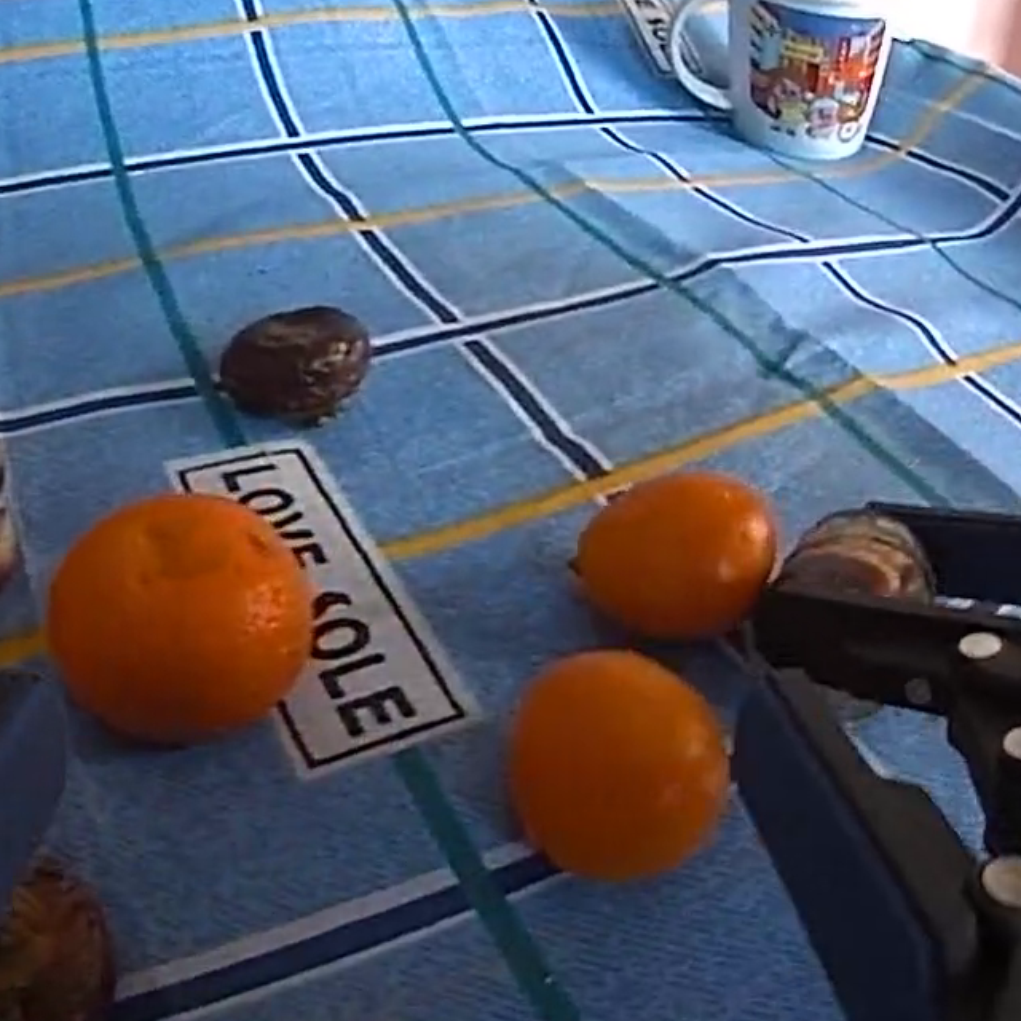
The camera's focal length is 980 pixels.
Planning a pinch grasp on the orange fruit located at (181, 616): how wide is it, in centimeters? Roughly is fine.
5
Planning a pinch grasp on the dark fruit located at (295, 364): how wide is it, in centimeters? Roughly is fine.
4
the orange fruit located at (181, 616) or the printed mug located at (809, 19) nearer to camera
orange fruit
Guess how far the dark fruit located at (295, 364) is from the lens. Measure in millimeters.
238
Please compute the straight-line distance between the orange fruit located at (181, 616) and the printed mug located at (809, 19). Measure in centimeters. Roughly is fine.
41
